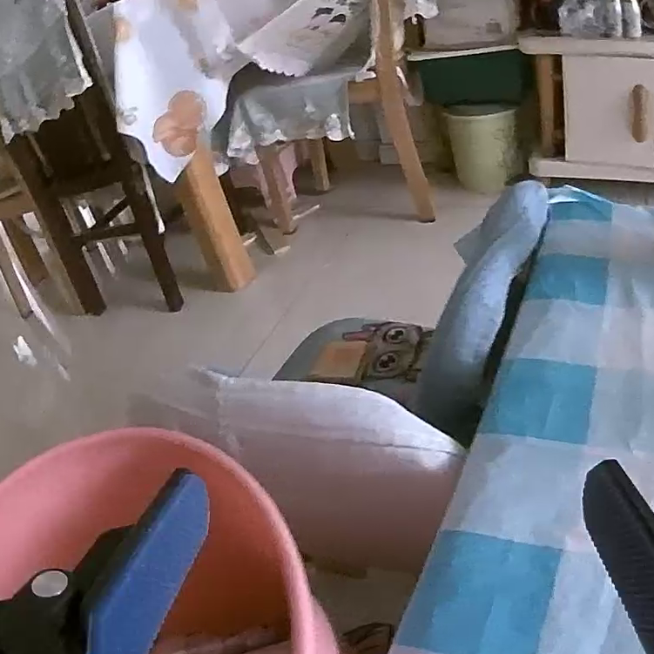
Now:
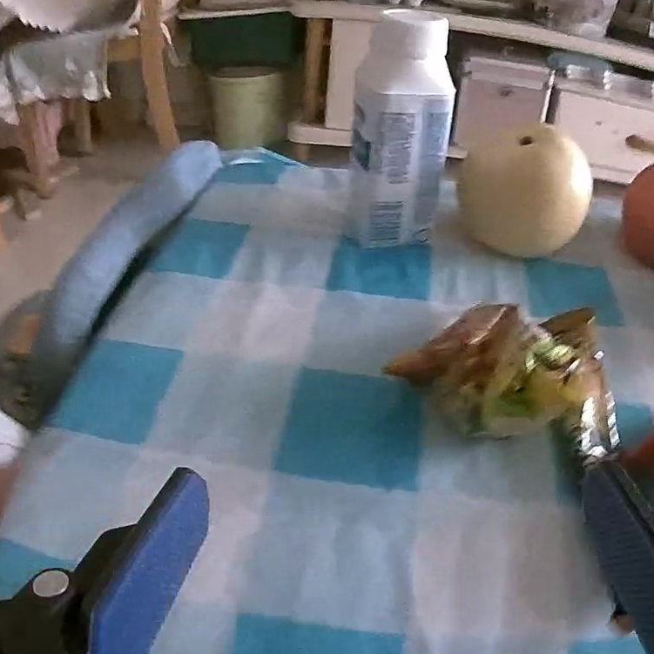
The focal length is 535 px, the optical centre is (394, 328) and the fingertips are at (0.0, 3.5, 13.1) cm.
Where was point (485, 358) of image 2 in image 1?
out of view
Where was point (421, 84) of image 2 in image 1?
out of view
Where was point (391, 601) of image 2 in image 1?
out of view
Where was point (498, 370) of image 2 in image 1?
out of view
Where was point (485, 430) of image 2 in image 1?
out of view
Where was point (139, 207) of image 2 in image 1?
[511, 242]
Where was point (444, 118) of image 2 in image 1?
out of view
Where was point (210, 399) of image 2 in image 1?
[632, 404]
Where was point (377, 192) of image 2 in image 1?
out of view
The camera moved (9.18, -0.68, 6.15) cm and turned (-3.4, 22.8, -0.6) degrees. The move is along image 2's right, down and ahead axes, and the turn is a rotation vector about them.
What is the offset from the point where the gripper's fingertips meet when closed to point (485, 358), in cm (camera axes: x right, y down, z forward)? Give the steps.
Match in image 1: out of view, so can't triangulate
Depth ≈ 20.0 cm
Right of the camera = (x - centre x) × depth / focal length = (485 - 394) × 20.0 / 535 = 3.4 cm
Down from the camera = (y - centre y) × depth / focal length = (358 - 328) × 20.0 / 535 = 1.1 cm
Offset = (right, down, depth) - fingertips = (3.4, 1.1, 20.0) - (0.0, 3.5, 13.1) = (3.4, -2.4, 6.9) cm
Between the fingers? no
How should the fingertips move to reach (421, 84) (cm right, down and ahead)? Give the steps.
Match in image 1: out of view, so can't triangulate
Depth ≈ 24.7 cm
Right of the camera ≈ 1.4 cm
Down from the camera ≈ -12.1 cm
Offset = (right, down, depth) - fingertips = (1.4, -12.1, 24.7) - (0.0, 3.5, 13.1) = (1.4, -15.6, 11.6) cm
Between the fingers? no
